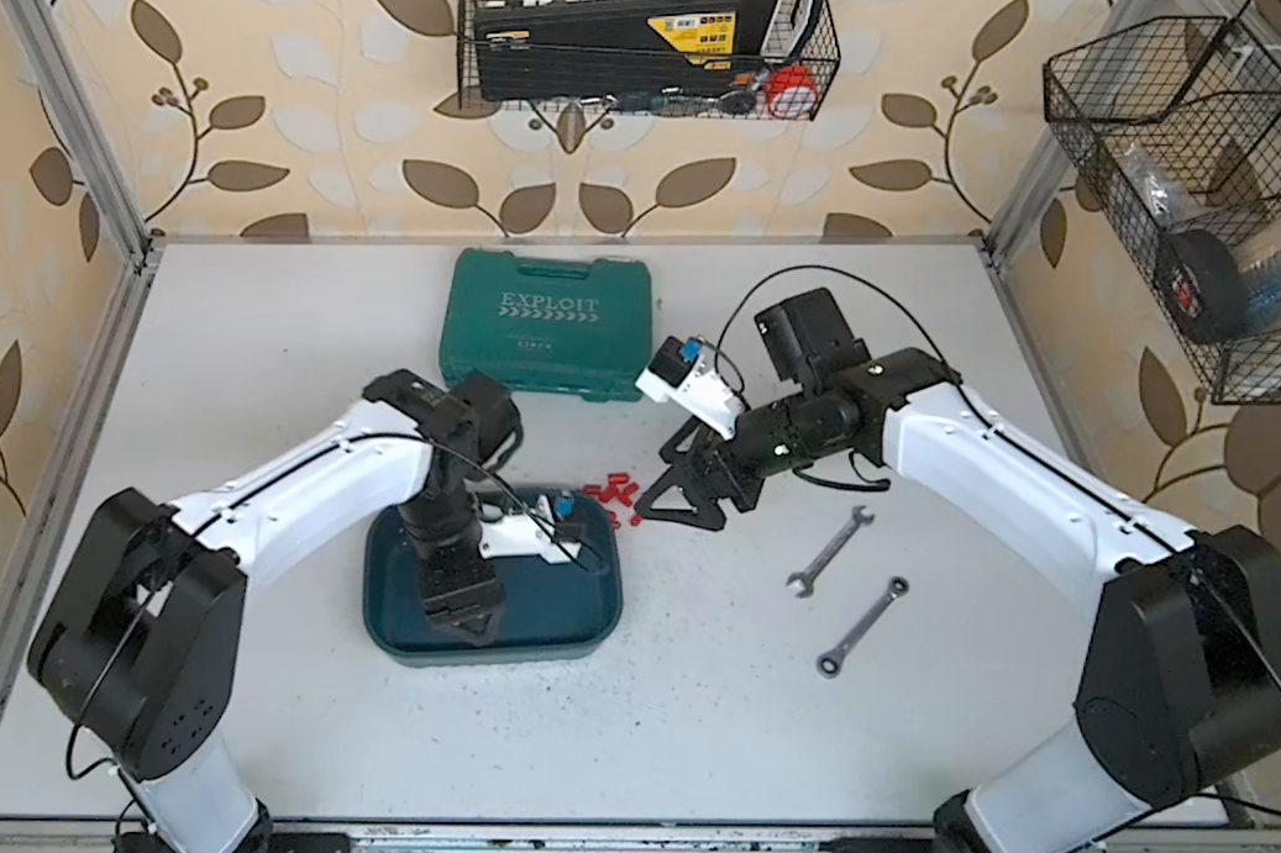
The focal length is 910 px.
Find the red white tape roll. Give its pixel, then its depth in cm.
(792, 89), 87.5 cm
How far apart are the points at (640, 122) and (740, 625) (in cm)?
59.8
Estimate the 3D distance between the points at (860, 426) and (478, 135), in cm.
65.3
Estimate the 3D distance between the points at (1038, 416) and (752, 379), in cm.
52.7
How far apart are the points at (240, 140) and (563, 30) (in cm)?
49.1
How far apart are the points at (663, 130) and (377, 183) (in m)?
0.376
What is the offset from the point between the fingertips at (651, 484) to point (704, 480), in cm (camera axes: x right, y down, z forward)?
3.0, -1.8, -8.9
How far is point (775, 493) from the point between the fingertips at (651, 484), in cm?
11.7
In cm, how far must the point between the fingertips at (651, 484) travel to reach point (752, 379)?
14.7
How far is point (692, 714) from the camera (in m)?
0.847
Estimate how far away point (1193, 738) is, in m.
0.450
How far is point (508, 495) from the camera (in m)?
0.755
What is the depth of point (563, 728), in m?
0.841
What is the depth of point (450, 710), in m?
0.851
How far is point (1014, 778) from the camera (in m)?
0.603
